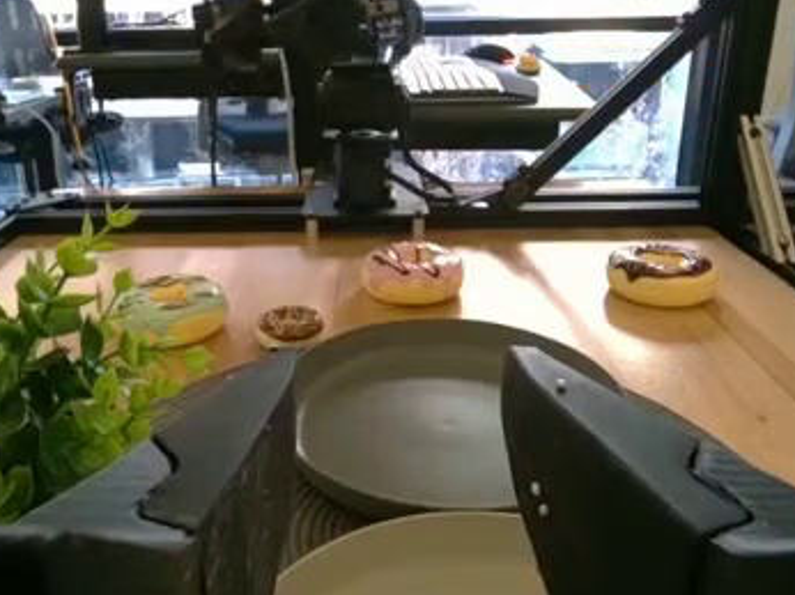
**Distance of the plate @ <421, 586> from the lens?**
It's 30.7 cm away.

**The plate @ <421, 586> right of the gripper? Write 1 for yes and 0 for no.**
1

